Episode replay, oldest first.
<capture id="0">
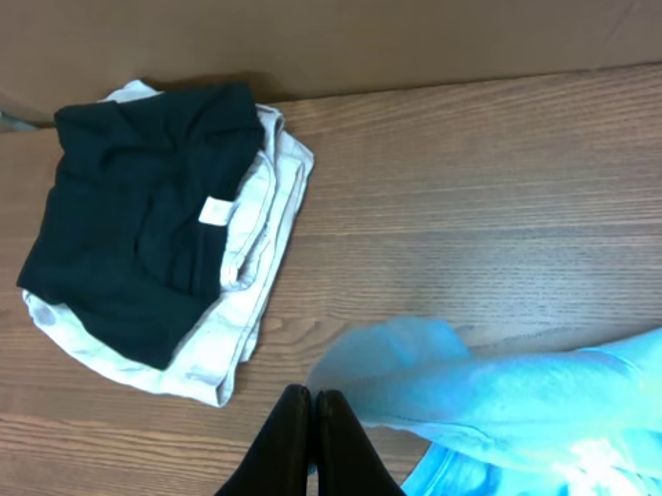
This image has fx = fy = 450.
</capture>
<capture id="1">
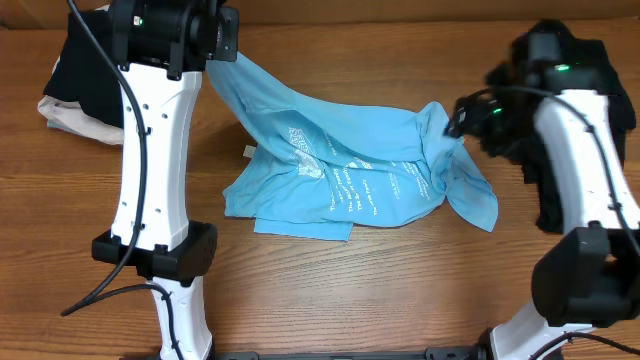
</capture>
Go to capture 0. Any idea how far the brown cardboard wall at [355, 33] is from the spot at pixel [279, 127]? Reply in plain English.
Straight-line distance, the brown cardboard wall at [355, 33] to the spot at pixel [279, 127]: 11.6 cm.

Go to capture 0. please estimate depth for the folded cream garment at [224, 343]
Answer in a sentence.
From the lens, the folded cream garment at [224, 343] is about 40.8 cm away.

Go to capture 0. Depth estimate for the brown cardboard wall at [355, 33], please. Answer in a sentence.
The brown cardboard wall at [355, 33] lies at roughly 40.1 cm from the camera.

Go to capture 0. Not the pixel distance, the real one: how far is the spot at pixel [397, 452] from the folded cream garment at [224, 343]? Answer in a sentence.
In the real scene, the spot at pixel [397, 452] and the folded cream garment at [224, 343] are separated by 18.7 cm, point to point.

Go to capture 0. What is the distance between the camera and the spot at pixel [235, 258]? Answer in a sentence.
By my estimate, the spot at pixel [235, 258] is 41.1 cm from the camera.

